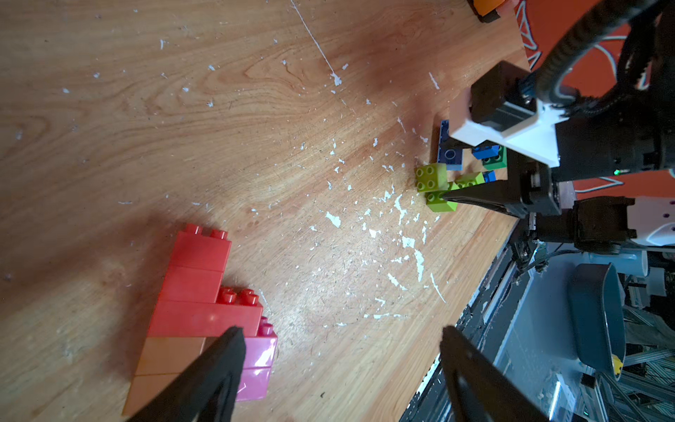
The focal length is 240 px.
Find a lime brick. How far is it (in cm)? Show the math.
Pixel: (432, 174)
Edge pixels: (430, 164), (433, 191)
Span in the image = √((433 − 430)² + (191 − 164)²) = 27 px
True span ≈ 3.2 cm
Distance = focal length × true span / span in the image = 240 × 3.2 / 27 = 28.4 cm
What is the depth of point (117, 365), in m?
0.150
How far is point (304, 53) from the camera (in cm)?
23.3
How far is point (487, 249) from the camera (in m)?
0.396
